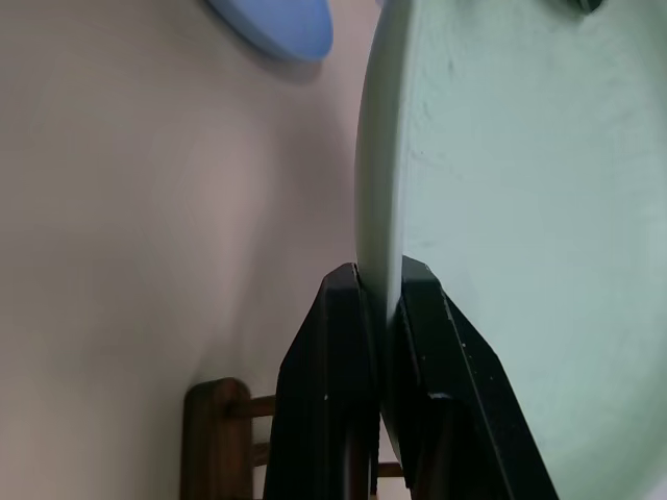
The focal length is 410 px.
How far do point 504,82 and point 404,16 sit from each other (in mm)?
75

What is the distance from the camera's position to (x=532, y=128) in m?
0.137

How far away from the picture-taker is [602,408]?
0.149m

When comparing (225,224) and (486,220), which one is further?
(225,224)

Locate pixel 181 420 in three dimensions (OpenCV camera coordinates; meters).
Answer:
(-0.064, 0.075, 0.179)

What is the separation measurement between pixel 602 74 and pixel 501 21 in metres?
0.062

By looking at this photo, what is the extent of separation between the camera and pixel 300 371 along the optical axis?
2.49 inches

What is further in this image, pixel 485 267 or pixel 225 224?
pixel 225 224

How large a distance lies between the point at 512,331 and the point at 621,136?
0.330 feet

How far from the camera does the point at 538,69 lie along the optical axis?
0.138 m

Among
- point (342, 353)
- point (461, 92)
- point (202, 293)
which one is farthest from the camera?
point (202, 293)

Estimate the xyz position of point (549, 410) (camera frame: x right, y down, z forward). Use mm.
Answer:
(76, 55, 139)

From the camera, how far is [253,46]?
0.309 m

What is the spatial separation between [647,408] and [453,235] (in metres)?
0.115

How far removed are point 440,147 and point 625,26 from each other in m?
0.112

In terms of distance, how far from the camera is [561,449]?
138 mm

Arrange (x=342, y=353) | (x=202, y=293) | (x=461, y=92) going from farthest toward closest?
(x=202, y=293), (x=461, y=92), (x=342, y=353)

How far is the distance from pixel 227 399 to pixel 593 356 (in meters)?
0.147

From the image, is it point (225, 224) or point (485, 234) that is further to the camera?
point (225, 224)

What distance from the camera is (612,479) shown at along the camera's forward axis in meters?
0.138

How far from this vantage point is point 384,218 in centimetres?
7.0

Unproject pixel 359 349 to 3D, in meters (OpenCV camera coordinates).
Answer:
(0.005, 0.015, 0.063)

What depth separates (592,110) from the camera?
0.512ft
